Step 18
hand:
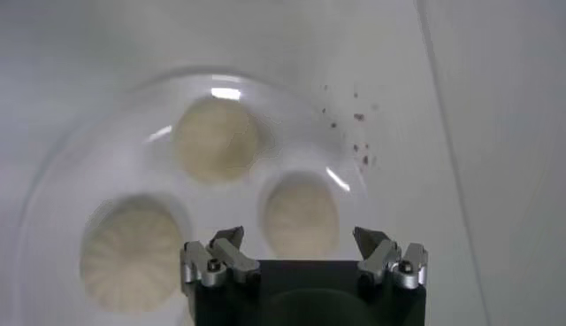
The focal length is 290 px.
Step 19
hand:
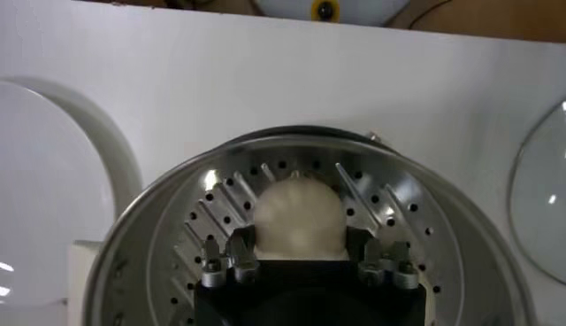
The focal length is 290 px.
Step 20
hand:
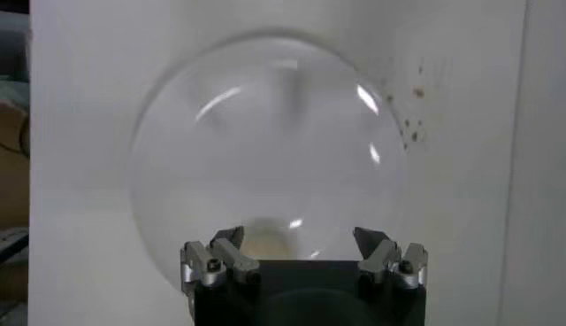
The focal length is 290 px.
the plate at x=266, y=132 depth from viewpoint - 34 cm.
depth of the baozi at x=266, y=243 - 35 cm.
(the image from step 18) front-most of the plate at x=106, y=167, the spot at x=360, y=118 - The plate at x=106, y=167.
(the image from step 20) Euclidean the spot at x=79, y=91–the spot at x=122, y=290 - 23 cm.
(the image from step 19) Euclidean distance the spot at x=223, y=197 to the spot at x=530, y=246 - 42 cm.
